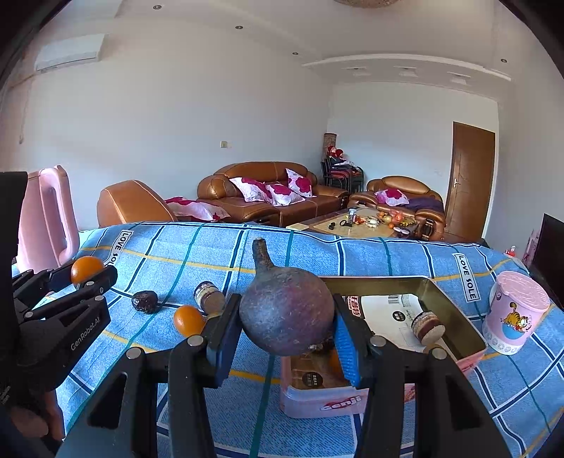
1. Tell me how far into the scene the spot at <396, 139> sits, measured from the camera. Use a full sentence.
The photo places the spot at <396, 139> at a depth of 3.31 metres.
2. Would the spot at <185, 134> be more than 5 metres from the camera in this shot? Return a boolean.
False
3. Now find how far the spot at <271, 171> is from the spot at <219, 401>. Use a full sentence.
The spot at <219, 401> and the spot at <271, 171> are 2.93 metres apart.
4. Tell me which of the spot at <219, 401> and the spot at <281, 219> is more distant from the lens. Use a full sentence.
When the spot at <219, 401> and the spot at <281, 219> are compared by camera distance, the farther is the spot at <281, 219>.
5. Give the 3D distance separating the spot at <281, 219> and the spot at <335, 102>. Use a full sentence.
The direct distance between the spot at <281, 219> and the spot at <335, 102> works out to 3.34 metres.
6. How far off is the spot at <434, 143> from whoever took this picture? Use a full sentence.
The spot at <434, 143> is at a depth of 2.90 metres.
